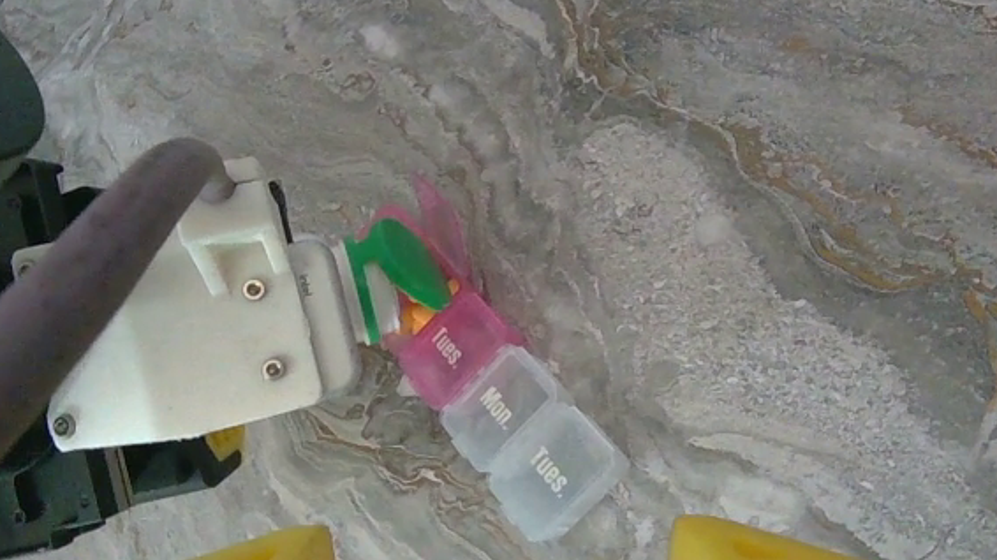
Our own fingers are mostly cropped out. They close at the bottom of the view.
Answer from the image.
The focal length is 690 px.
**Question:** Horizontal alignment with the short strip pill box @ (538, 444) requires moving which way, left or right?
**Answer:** For the short strip pill box @ (538, 444), it's right.

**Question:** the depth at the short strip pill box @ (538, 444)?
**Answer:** I'd estimate 8.9 in.

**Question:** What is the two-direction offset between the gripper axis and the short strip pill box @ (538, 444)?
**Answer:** Aligning the claw with the short strip pill box @ (538, 444) in the end effector's frame takes 0.5 in to the right and 2.7 in down.

